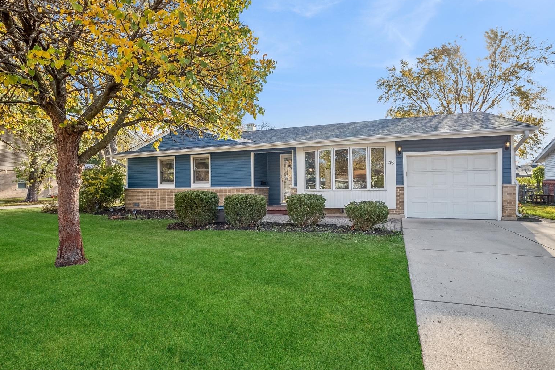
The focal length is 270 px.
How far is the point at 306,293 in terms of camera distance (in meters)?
3.19

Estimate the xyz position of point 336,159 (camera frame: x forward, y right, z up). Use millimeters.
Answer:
(9815, 2157, 925)

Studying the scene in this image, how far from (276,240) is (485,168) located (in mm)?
7072

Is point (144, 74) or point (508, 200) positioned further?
point (508, 200)

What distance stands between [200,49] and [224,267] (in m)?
3.28

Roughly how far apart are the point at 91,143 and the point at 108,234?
11.1 m

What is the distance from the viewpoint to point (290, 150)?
11456mm

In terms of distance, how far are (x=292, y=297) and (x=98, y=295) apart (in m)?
2.31

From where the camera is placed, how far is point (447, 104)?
21.5m

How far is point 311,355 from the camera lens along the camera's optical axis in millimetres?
2057

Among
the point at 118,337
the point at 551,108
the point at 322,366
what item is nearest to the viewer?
the point at 322,366

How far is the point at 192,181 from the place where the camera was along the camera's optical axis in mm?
12204

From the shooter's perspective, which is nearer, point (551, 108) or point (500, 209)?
point (500, 209)

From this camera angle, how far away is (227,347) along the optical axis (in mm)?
2187

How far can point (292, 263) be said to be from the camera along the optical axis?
4317mm

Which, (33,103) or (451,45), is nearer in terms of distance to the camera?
(33,103)

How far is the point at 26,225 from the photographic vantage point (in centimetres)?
835

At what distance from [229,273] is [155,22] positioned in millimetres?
3409

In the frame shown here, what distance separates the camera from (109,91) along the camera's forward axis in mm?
4164

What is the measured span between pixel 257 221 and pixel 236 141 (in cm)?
476

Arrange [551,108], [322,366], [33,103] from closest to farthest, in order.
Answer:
[322,366]
[33,103]
[551,108]

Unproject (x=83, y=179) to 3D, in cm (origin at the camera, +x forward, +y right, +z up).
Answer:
(1175, -841, 25)

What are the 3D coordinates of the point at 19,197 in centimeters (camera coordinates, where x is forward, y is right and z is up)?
(2094, -1984, -100)
